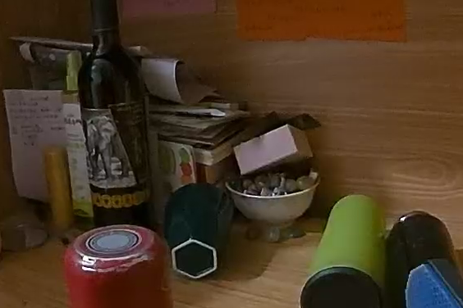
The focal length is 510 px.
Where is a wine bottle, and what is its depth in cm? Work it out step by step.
Location: (112, 94)
Edge pixels: (81, 107), (144, 100)
Size in pixels = sqrt((144 - 81)**2 + (107 - 100)**2) = 63 px
Physical size ~ 6.9 cm
Depth = focal length * physical size / size in pixels = 510 * 6.9 / 63 = 55.9 cm
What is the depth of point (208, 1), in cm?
66.0
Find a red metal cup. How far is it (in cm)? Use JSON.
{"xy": [121, 301], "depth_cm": 26.9}
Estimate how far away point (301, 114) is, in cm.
58.3
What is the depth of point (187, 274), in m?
0.491
